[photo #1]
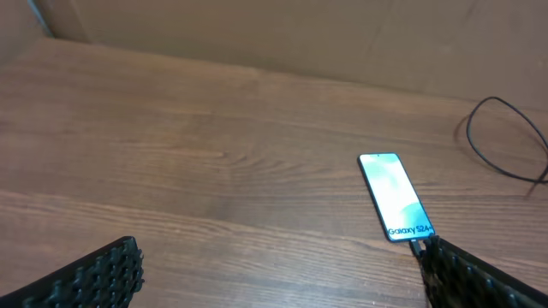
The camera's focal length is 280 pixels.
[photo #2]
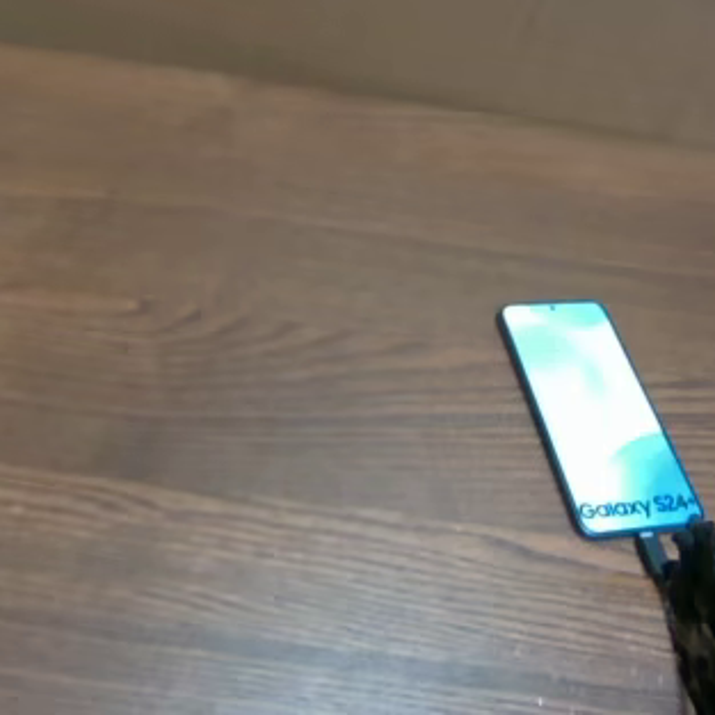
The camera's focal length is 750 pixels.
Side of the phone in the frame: right.
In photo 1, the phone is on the right.
